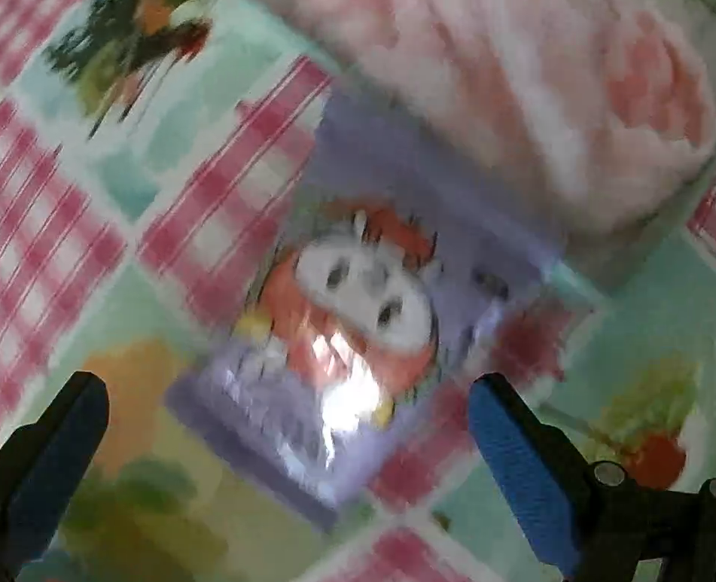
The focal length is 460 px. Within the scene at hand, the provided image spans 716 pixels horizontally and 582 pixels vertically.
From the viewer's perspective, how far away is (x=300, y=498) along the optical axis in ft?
0.372

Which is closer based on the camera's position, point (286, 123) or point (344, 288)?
point (344, 288)

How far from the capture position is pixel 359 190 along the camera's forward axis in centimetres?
9.6

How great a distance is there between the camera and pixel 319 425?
10.5cm

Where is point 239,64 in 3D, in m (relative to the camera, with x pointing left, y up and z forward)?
(0.039, 0.077, 0.141)

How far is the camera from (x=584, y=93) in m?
0.090

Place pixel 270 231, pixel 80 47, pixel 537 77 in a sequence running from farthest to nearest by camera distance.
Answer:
pixel 80 47, pixel 270 231, pixel 537 77

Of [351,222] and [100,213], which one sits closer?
[351,222]

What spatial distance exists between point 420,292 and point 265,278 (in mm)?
34

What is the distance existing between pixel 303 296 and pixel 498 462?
0.057m

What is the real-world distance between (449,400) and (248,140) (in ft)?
0.324

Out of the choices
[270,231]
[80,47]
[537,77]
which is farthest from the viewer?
[80,47]

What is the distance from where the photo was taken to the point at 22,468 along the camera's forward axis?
6.2cm

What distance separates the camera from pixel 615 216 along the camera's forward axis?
0.103 metres

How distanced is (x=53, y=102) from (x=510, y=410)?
20.1 centimetres

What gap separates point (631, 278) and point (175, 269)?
5.01 inches

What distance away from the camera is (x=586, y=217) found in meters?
0.101

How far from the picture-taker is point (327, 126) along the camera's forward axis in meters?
0.099

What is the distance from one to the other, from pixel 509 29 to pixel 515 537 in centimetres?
13.4

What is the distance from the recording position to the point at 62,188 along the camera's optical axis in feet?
0.486

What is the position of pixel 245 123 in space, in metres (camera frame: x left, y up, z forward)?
(0.035, 0.054, 0.138)

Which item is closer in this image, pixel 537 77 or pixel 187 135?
pixel 537 77

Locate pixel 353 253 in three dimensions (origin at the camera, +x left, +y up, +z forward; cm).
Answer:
(0.1, 0.8, 9.5)
